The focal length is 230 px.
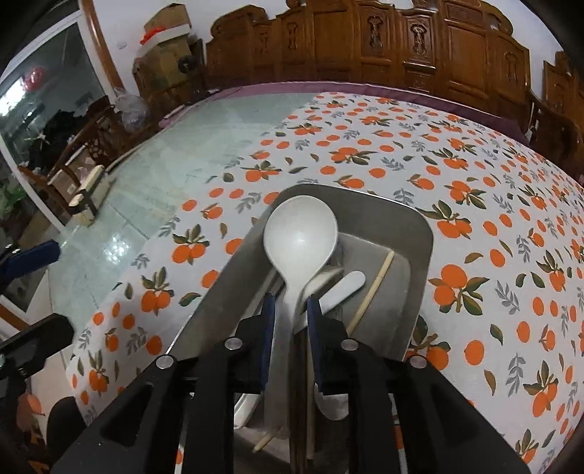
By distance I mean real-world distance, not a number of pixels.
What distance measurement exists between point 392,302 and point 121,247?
14.61 inches

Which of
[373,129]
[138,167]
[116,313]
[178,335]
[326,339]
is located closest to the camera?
[326,339]

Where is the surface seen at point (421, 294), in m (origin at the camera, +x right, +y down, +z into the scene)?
(0.074, 0.027, 0.111)

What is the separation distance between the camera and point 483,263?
156 mm

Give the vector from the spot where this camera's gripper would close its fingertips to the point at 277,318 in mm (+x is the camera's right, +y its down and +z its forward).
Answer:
(-10, 9, 8)

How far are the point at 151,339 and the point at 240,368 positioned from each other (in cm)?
17.0

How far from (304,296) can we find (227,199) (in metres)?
0.181

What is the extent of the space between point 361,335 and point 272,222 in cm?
10.7

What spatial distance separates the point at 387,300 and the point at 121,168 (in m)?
0.730

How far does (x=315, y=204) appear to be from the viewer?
162 mm

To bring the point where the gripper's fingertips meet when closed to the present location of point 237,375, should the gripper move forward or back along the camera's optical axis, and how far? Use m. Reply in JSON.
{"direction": "back", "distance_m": 0.064}

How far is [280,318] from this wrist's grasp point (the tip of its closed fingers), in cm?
1.4

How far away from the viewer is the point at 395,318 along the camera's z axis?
0.151 meters

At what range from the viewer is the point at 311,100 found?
45.9cm

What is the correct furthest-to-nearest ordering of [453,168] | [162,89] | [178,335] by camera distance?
[162,89]
[453,168]
[178,335]

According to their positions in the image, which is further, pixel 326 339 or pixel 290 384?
pixel 290 384

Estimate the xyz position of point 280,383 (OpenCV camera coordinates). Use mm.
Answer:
(-7, 85, 121)

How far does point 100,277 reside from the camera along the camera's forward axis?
10.04 inches

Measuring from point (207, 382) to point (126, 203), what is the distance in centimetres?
45.3

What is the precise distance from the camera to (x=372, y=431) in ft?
0.130

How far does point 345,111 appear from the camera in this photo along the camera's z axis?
387 millimetres

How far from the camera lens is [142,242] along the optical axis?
273mm

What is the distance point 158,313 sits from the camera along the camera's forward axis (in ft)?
0.637

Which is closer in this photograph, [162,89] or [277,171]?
[277,171]

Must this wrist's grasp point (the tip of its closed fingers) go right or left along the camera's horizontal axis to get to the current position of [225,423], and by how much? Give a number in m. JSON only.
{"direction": "left", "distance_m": 0.018}

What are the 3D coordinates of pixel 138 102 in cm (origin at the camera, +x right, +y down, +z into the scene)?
(-115.8, -109.7, 114.9)

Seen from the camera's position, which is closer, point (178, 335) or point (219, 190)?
point (178, 335)
